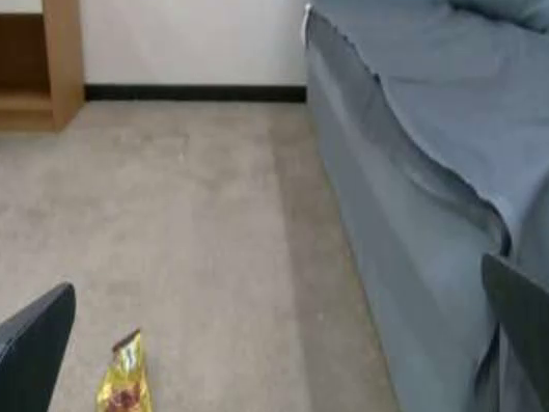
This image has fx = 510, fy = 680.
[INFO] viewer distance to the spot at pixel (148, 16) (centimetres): 180.7
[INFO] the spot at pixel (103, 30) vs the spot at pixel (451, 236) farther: spot at pixel (103, 30)
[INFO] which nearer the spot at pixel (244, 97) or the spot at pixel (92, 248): spot at pixel (92, 248)
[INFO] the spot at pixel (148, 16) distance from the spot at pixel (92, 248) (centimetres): 98.6
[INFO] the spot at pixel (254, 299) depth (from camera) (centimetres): 89.4
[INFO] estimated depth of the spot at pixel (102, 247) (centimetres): 100.9
